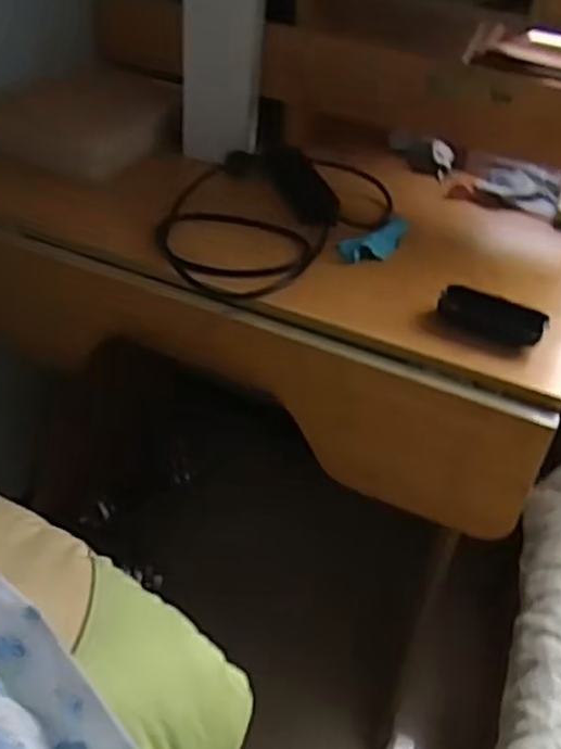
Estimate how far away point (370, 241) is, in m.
0.900
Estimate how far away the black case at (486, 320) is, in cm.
77.9
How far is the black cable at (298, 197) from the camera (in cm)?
95.0
